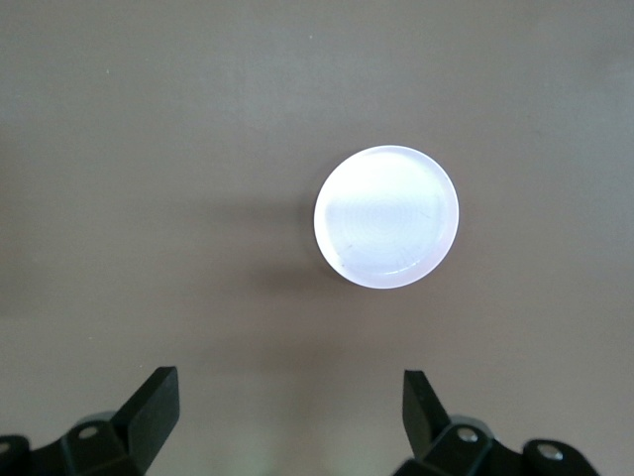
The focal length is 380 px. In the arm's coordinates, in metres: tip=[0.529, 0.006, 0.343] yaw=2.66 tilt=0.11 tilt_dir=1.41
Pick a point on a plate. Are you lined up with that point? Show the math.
Plate: pixel (385, 216)
Going straight down, the gripper lands at: (298, 226)
Gap right in the picture ~ 0.113 m
Gap up in the picture ~ 0.012 m
Picture right, in the arm's axes = (cos(yaw), sin(yaw)) = (cos(2.66), sin(2.66)) = (-0.886, 0.463)
Picture up, in the arm's axes = (-sin(yaw), cos(yaw)) = (-0.463, -0.886)
Move = gap right * picture right + gap up * picture up = 0.113 * (-0.886, 0.463) + 0.012 * (-0.463, -0.886) = (-0.106, 0.042) m
Goal = tip + move = (0.529, 0.006) + (-0.106, 0.042) = (0.423, 0.048) m
Distance to move = sqrt((-0.106)**2 + 0.042**2) = 0.114 m
Lined up (within 0.02 m)? 0.114 >= 0.02, so no
